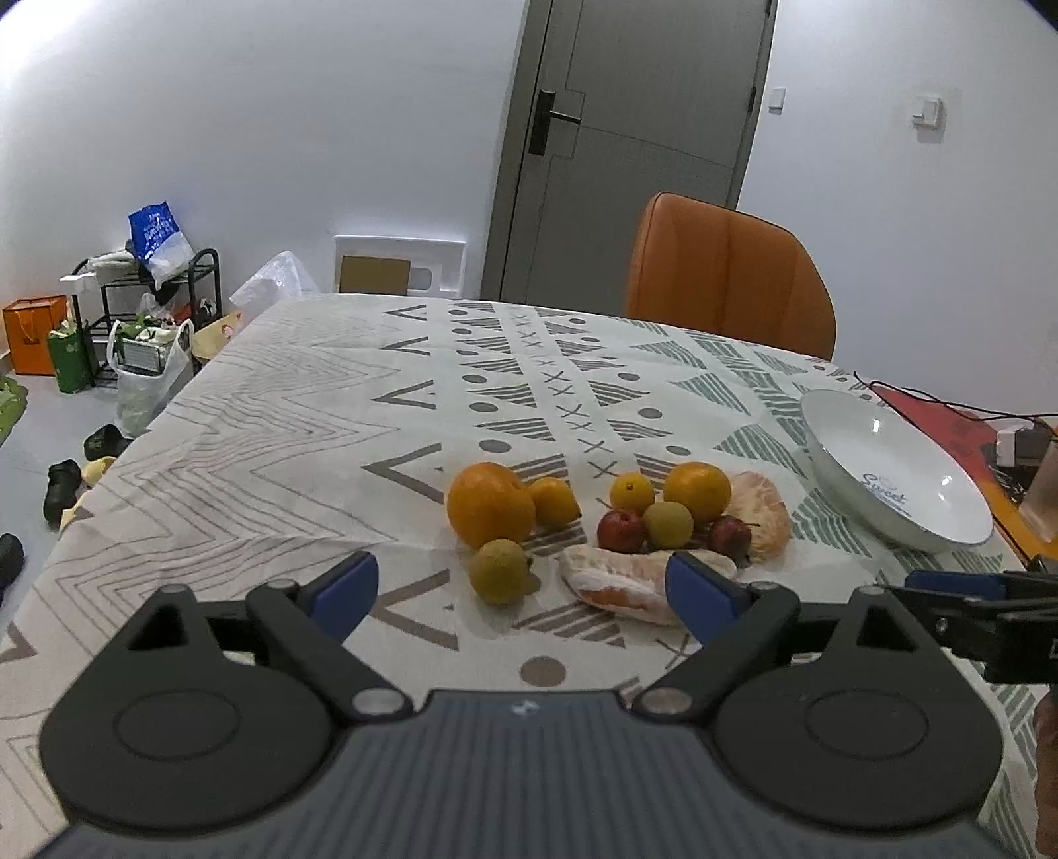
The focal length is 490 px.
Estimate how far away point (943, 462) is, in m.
0.335
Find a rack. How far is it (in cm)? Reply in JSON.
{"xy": [207, 263], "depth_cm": 142.5}
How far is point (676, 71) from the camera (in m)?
1.287
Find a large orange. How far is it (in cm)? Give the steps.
Position in the image: (490, 505)
Edges: (446, 511), (531, 497)
Apparent span = sqrt((531 - 446)^2 + (511 - 497)^2) = 86 px
Physical span: about 3.9 cm
Depth = focal length * physical span / apparent span = 490 * 3.9 / 86 = 22.2 cm
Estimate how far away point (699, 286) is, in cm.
77.1
